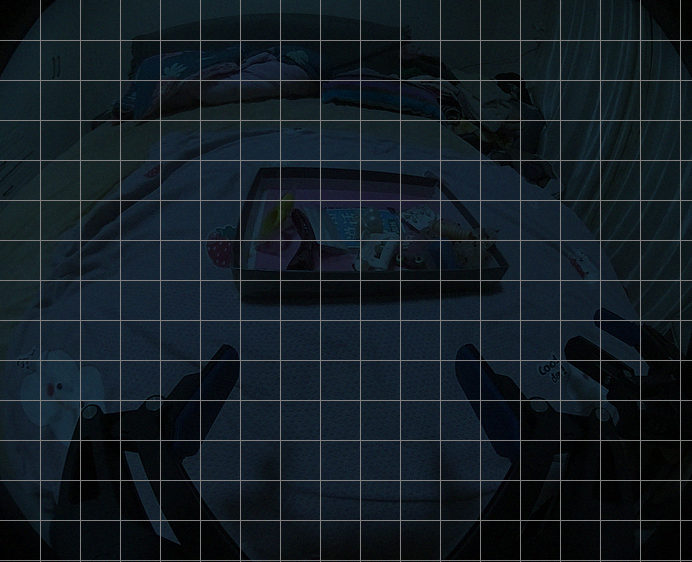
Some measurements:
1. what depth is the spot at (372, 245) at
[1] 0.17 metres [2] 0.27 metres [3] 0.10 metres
2
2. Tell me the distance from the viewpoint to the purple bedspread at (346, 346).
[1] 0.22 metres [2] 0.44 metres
1
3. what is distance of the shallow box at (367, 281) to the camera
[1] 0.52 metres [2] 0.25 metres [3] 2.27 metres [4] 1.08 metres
2
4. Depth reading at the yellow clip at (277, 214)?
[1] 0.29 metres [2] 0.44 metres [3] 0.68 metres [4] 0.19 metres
1
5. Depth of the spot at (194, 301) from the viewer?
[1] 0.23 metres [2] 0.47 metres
1
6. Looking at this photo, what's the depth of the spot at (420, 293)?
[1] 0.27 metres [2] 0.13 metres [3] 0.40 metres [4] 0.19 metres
1
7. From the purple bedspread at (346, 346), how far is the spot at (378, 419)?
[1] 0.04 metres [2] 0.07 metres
2
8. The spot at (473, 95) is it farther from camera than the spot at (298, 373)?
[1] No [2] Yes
2
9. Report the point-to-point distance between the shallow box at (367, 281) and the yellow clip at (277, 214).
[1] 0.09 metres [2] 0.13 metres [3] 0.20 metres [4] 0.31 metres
2
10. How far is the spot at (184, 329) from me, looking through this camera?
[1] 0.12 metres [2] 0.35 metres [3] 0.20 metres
3
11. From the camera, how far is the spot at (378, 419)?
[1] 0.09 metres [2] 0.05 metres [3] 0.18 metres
3
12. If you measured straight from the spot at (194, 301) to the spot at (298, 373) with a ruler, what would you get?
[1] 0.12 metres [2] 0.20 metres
1
